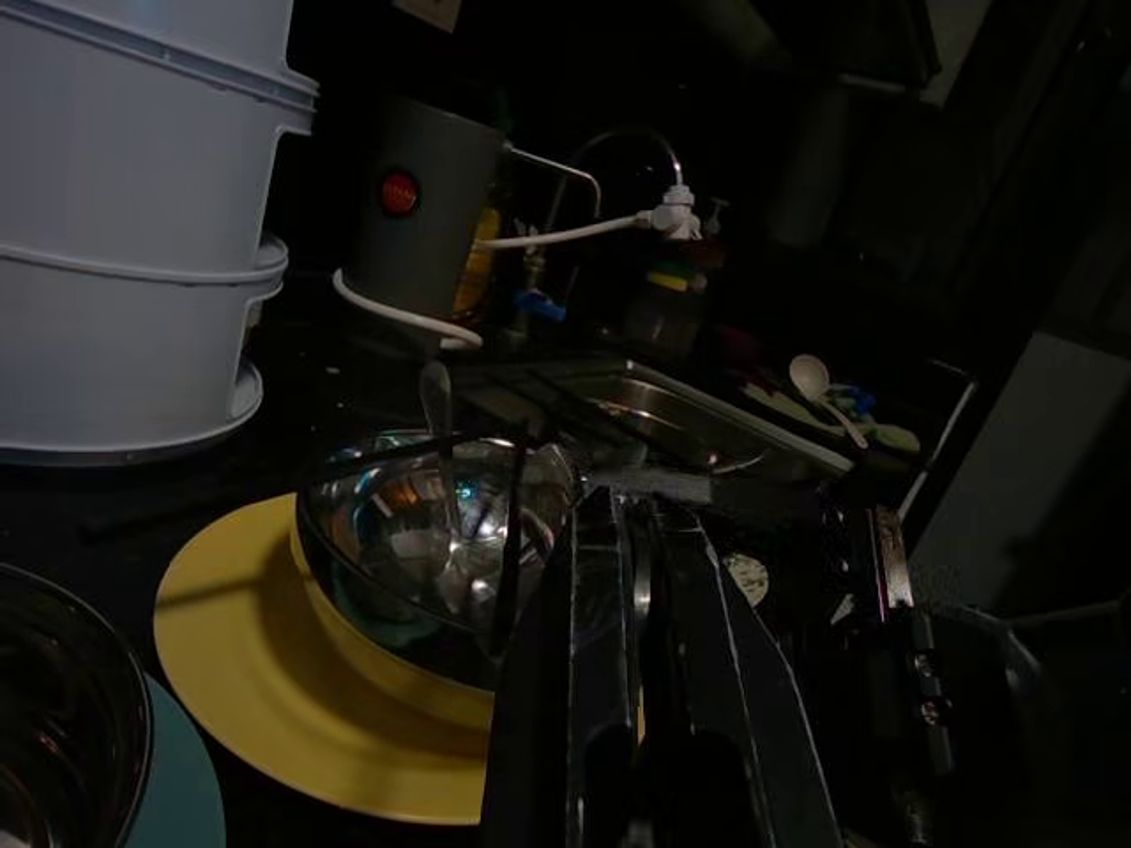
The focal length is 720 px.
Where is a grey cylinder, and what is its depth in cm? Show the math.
Position in the image: (433, 163)
Endpoints: (392, 304), (449, 113)
Span in the image = sqrt((449 - 392)^2 + (304 - 113)^2) = 199 px
Real span: about 18.2 cm
Depth = focal length * real span / span in the image = 720 * 18.2 / 199 = 65.8 cm
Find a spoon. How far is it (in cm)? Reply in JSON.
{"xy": [806, 370], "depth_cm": 119.0}
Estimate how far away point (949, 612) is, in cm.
17.0
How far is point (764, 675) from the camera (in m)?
0.07
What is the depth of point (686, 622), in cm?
7.6
